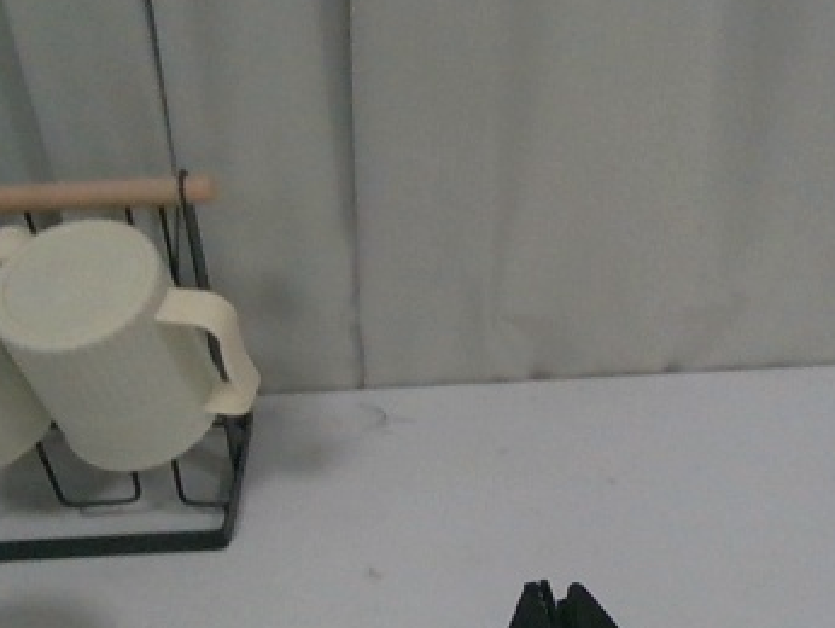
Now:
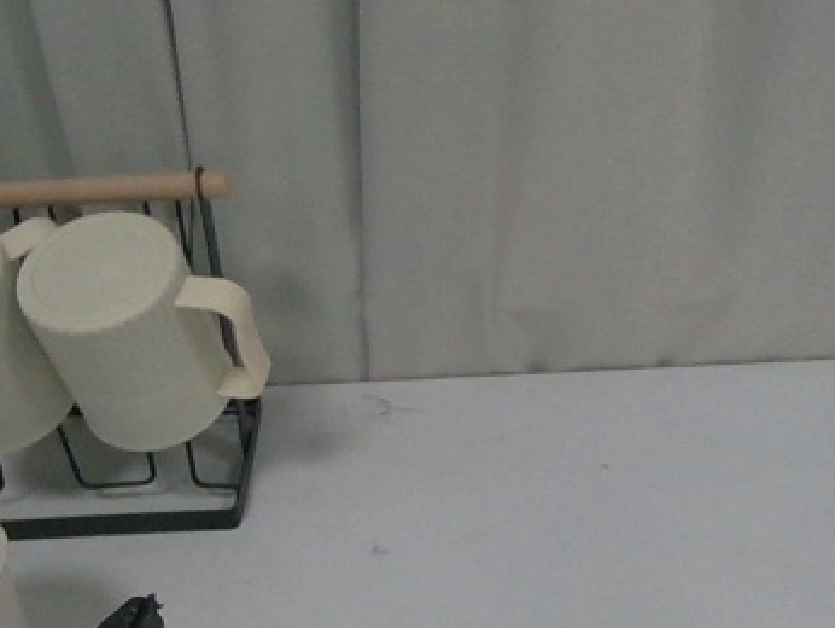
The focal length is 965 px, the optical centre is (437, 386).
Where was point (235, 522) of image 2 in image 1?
[224, 543]
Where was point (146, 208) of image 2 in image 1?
[127, 214]
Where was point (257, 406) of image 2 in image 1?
[246, 419]
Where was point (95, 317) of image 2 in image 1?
[70, 335]
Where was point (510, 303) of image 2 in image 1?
[511, 308]
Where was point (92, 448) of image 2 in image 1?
[74, 466]
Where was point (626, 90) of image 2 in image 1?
[633, 87]
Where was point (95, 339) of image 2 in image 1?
[70, 358]
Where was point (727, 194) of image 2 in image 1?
[739, 195]
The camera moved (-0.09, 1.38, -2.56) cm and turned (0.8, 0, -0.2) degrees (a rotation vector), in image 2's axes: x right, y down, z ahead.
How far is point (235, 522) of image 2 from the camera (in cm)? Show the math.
Same point in image 1: (224, 543)
Lens distortion: small
With the camera's turn undone = (224, 543) rotated by (-0.8, 0, 0.2) degrees = (223, 556)
Shift in y = 556 - 522 = 34 px
Pixels from centre = 556 - 386 = 170 px
Depth = (focal length * move down - pixels from centre * move ahead) / shift = (965 * 1.38 - 170 * (-2.56)) / 34 = (1331.7 - (-435.2)) / 34 = 1766.9 / 34 = 52.0 cm
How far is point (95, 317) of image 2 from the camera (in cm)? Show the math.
Same point in image 1: (70, 335)
Lens distortion: small
With the camera's turn undone = (70, 335) rotated by (-0.8, 0, 0.2) degrees = (70, 347)
Shift in y = 347 - 317 = 30 px
Pixels from centre = 347 - 386 = -39 px
Depth = (focal length * move down - pixels from centre * move ahead) / shift = (965 * 1.38 - (-39) * (-2.56)) / 30 = (1331.7 - 99.84) / 30 = 1231.86 / 30 = 41.1 cm
